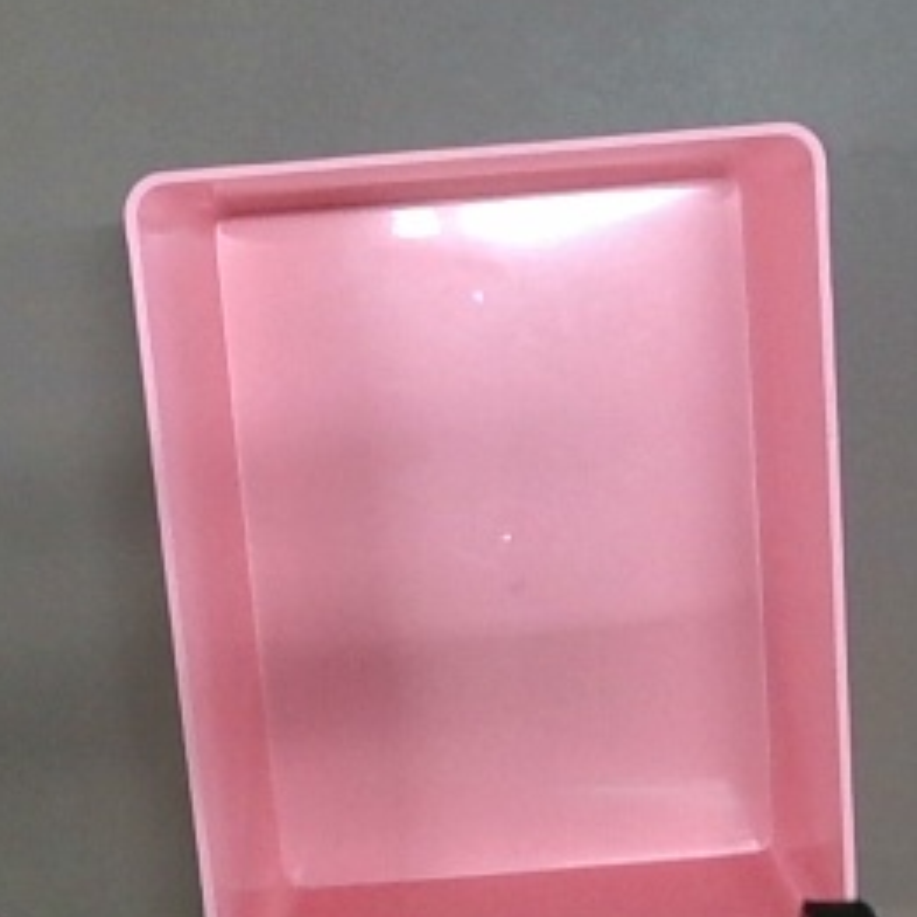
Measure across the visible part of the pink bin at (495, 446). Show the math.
Actual size ≈ 24.3 cm
Edges: (172, 608), (838, 555)
Apparent size = sqrt((838 - 172)^2 + (608 - 555)^2) = 668 px
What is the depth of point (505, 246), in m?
0.564
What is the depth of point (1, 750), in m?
0.593
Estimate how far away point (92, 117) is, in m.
0.557
